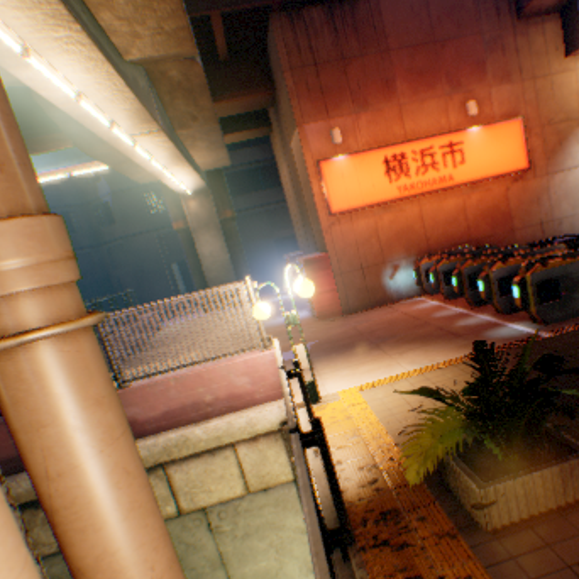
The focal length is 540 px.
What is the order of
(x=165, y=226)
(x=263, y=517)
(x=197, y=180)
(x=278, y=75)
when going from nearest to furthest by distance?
(x=263, y=517)
(x=278, y=75)
(x=197, y=180)
(x=165, y=226)

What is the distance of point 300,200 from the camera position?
21.9m

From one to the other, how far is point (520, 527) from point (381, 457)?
2.22 m

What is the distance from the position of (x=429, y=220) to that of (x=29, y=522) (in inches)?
529

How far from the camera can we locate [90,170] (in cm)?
2674

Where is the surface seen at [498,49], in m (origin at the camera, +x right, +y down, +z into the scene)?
(6.62, -7.38, 17.23)

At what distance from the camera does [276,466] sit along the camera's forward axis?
30.7 ft

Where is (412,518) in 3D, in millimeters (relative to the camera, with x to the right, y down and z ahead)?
(1103, 2068, 4538)

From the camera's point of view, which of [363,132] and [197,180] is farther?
[197,180]

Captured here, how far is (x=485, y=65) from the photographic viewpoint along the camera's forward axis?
1724 centimetres

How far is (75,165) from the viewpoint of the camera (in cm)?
2564

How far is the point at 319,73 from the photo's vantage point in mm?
17049

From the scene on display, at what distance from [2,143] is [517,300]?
33.7 ft

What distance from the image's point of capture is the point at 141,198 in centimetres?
4126

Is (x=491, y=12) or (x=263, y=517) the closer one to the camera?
(x=263, y=517)

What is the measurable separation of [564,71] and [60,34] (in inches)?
593

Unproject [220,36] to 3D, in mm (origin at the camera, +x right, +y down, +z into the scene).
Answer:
(-1865, -7562, 18437)

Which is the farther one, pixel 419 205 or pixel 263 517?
pixel 419 205

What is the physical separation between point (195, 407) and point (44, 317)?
8664 mm

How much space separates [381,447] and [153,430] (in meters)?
4.63

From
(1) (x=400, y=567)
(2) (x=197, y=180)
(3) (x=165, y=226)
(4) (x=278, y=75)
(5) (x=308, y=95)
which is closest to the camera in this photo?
(1) (x=400, y=567)

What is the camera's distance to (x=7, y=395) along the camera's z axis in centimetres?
109

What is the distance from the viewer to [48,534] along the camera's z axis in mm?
9249
